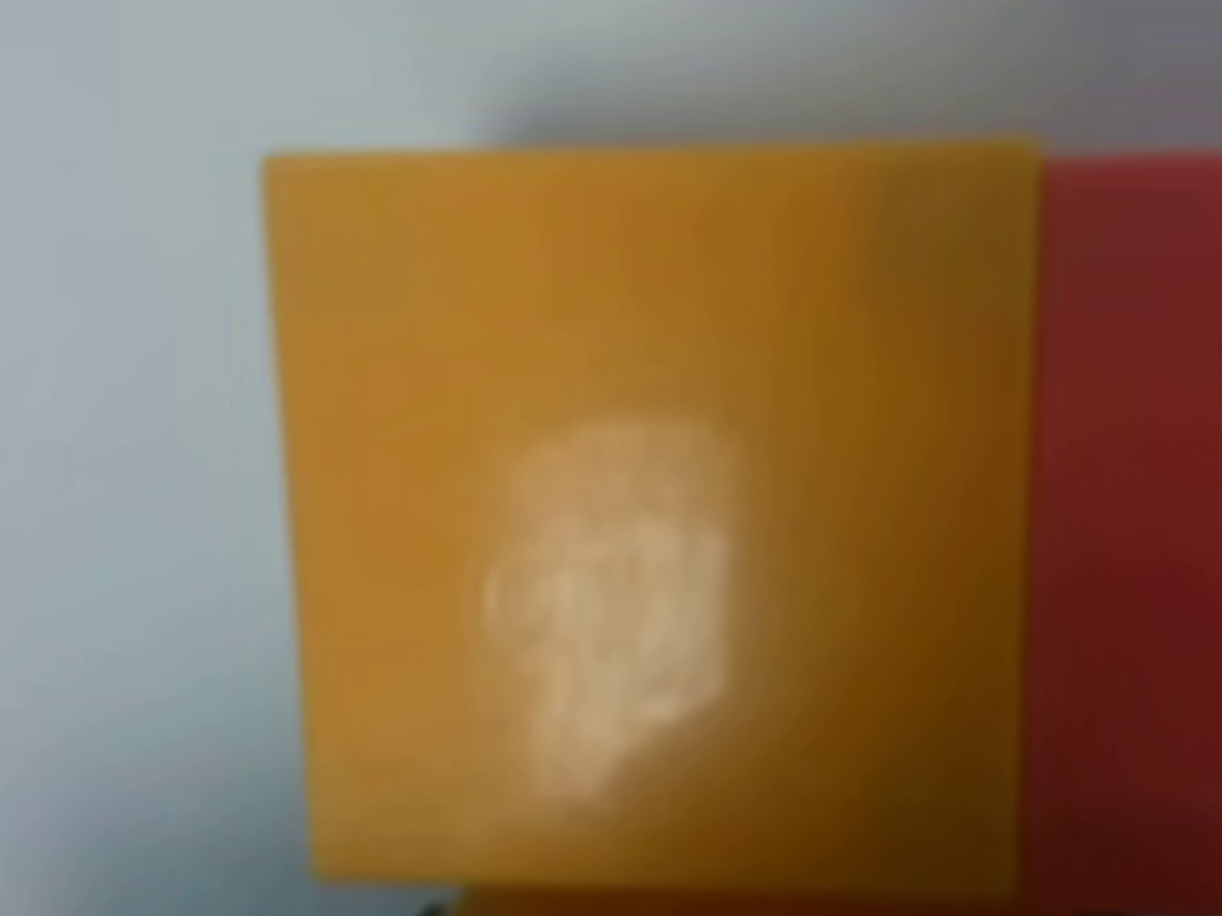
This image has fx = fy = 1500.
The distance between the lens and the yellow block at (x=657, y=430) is 9.6 centimeters.
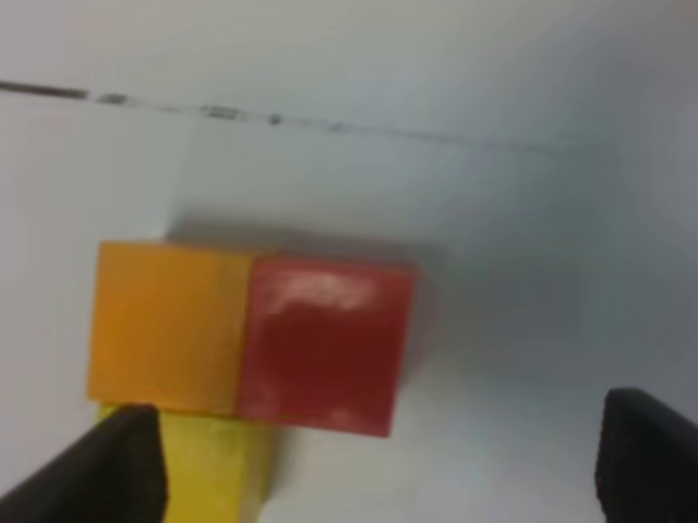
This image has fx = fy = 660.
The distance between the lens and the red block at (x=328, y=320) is 15.7 centimeters.
